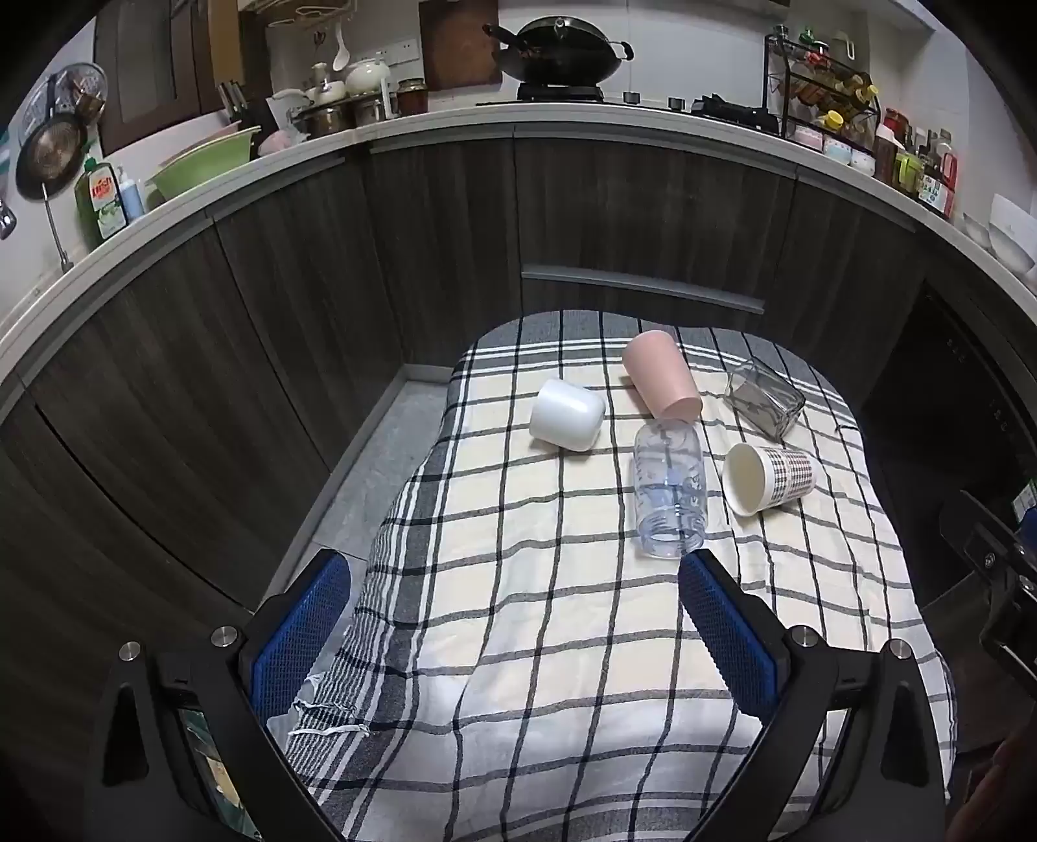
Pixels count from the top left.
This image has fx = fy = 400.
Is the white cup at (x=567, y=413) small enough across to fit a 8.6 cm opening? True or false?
True

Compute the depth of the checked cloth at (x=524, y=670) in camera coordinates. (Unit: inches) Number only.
10.6

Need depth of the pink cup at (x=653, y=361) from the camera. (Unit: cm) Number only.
42.9

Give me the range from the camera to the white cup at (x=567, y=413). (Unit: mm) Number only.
382

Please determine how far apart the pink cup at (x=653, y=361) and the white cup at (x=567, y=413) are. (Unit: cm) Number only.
13.4

